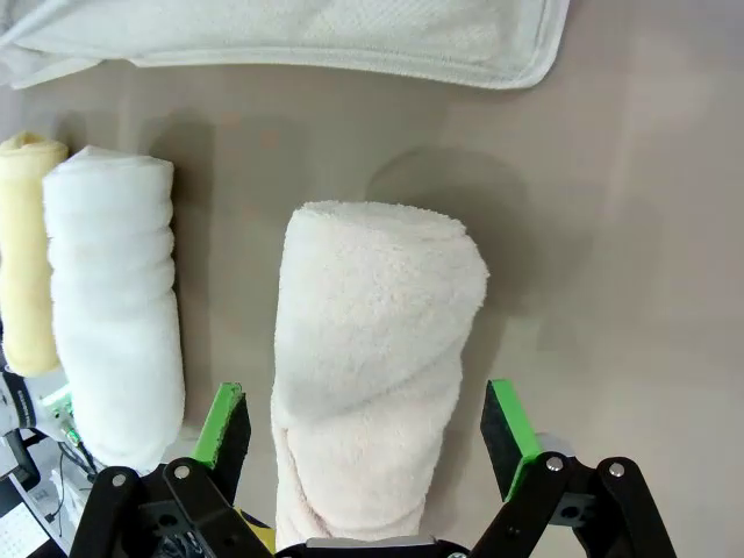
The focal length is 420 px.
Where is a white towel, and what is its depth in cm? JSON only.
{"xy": [384, 281], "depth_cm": 12.2}
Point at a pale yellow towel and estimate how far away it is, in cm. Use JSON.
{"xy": [29, 156], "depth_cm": 24.4}
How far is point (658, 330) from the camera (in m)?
0.15
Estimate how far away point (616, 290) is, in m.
0.16
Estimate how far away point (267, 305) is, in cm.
23.1
